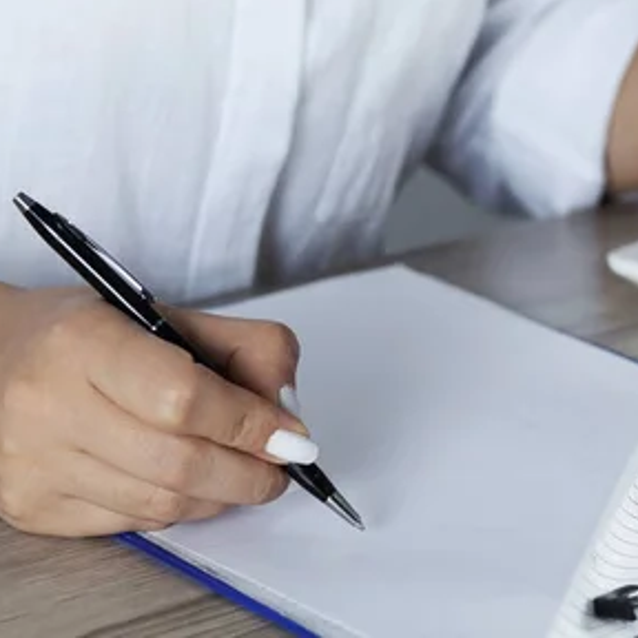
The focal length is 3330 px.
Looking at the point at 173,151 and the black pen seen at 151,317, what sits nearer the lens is the black pen seen at 151,317.
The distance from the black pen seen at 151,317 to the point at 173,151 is 28.3 cm.
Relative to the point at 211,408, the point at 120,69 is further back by 26.2 cm.
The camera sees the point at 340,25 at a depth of 123.7 cm.
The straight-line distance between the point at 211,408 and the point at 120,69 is 28.8 cm.
